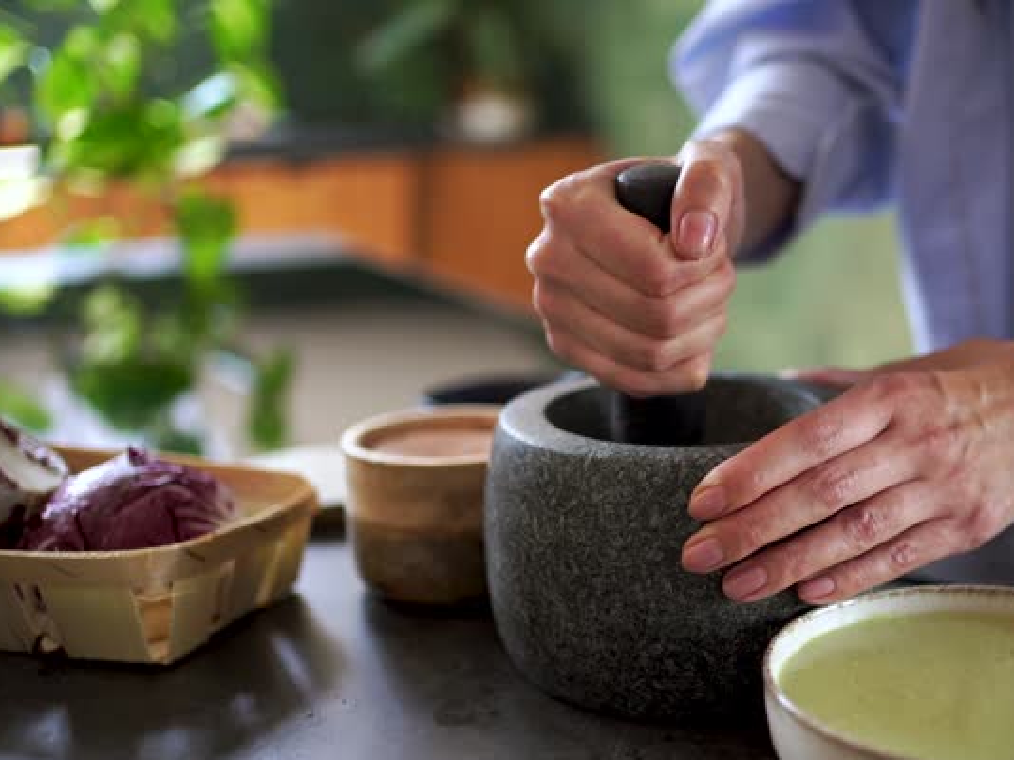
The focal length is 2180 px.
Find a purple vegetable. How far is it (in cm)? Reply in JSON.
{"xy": [130, 506], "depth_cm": 91.8}
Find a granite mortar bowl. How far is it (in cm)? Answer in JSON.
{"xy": [625, 555], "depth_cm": 86.0}
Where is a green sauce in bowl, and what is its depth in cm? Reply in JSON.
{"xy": [999, 692], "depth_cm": 81.4}
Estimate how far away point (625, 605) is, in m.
0.866
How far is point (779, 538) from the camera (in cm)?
86.2
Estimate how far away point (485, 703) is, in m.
0.896
